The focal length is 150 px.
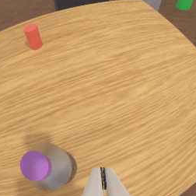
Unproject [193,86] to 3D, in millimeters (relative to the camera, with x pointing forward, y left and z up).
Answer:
(321, -251, 27)

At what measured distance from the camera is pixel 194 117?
0.28 meters

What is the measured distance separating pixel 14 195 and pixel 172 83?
1.371ft

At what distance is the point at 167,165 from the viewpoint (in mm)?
236

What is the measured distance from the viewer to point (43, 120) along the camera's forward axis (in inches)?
10.59

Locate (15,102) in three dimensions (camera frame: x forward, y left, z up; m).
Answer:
(0.282, 0.179, -0.012)

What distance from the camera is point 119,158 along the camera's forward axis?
0.794 ft

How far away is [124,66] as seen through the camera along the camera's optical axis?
33.8 cm

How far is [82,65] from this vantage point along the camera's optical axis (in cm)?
33.4

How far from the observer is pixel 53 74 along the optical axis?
319mm

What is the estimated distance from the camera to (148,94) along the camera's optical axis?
305 millimetres

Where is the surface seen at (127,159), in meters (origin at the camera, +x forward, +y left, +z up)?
(0.241, -0.054, -0.111)

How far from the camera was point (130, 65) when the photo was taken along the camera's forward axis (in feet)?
1.12
